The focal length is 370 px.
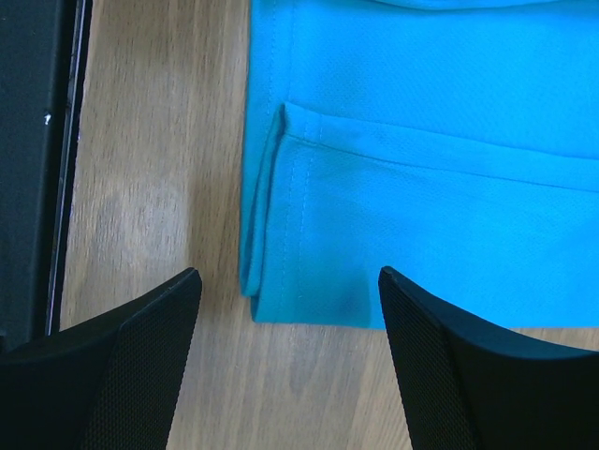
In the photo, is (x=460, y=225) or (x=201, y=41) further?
(x=460, y=225)

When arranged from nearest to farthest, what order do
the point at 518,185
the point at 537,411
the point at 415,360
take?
the point at 537,411, the point at 415,360, the point at 518,185

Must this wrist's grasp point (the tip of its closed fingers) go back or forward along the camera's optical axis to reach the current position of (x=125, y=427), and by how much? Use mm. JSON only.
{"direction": "back", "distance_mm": 62}

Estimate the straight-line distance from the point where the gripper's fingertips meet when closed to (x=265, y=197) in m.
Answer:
0.035

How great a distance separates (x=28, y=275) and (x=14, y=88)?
77 mm

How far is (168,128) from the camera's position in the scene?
0.155 meters

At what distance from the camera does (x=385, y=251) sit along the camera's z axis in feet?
0.562

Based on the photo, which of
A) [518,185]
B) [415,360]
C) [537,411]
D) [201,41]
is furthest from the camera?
[518,185]

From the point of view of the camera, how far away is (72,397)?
68 mm

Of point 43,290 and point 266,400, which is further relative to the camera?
point 266,400

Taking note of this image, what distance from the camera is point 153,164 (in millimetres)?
156

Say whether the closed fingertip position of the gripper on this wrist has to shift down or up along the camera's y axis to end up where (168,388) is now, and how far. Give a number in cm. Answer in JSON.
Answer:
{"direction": "down", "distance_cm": 3.1}

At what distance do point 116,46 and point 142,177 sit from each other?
0.053m

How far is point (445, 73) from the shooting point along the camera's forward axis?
0.532 feet

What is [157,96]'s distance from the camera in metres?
0.152

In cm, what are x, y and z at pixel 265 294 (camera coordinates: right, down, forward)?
(-1.7, 3.0, 16.5)

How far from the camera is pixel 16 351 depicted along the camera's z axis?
0.233ft

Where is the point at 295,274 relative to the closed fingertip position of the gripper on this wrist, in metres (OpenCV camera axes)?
(0.003, 0.002, 0.017)

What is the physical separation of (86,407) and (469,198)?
6.47 inches

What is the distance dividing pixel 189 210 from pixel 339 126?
75mm

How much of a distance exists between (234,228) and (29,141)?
0.296ft

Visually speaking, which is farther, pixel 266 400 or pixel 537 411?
pixel 266 400

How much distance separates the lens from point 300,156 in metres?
0.159

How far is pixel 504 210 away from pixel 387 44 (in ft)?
0.309

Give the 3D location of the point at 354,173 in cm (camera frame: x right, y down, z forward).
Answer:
(2.3, -2.3, 16.3)

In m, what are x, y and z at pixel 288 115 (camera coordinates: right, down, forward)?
(-0.006, -0.047, 0.156)

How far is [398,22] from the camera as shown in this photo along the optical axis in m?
0.156
